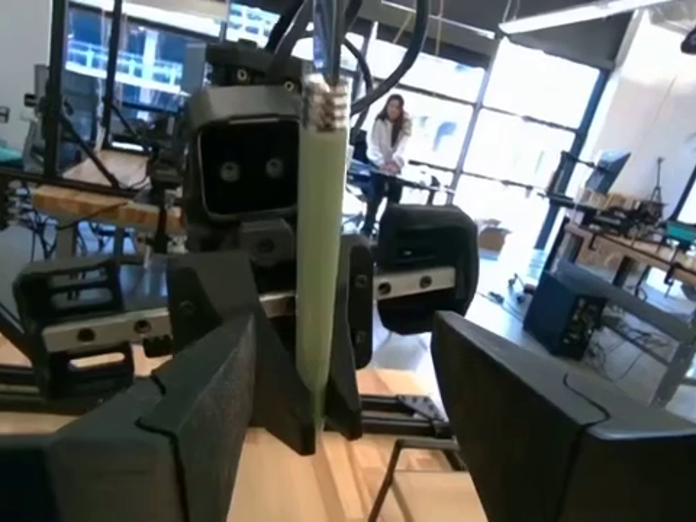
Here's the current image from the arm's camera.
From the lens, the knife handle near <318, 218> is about 0.107 m away.
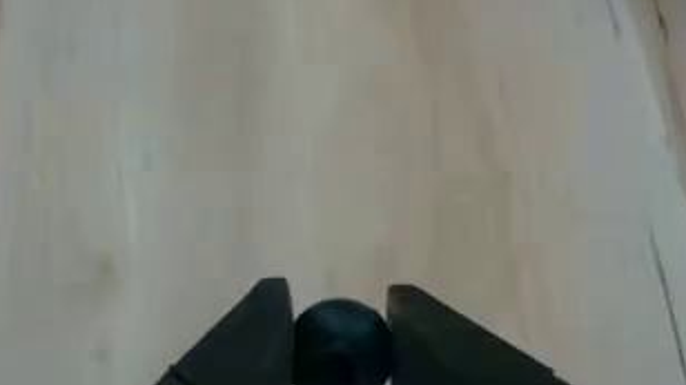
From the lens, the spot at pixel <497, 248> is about 0.177 m away.
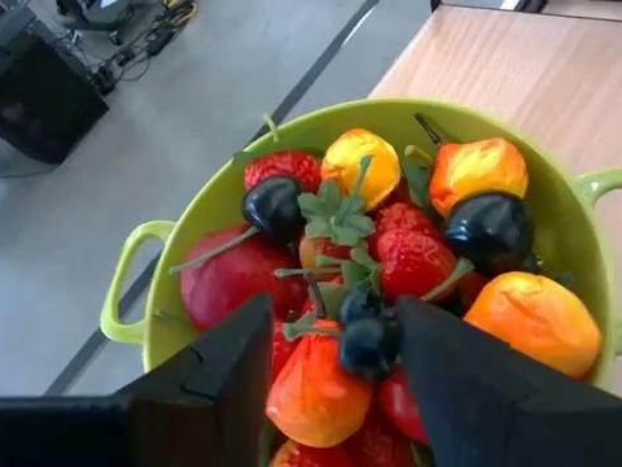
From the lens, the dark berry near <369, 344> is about 0.112 m away.
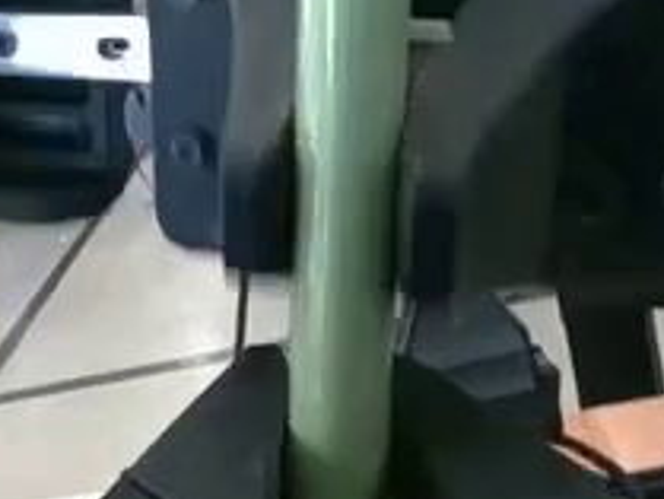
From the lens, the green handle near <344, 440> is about 0.085 m away.
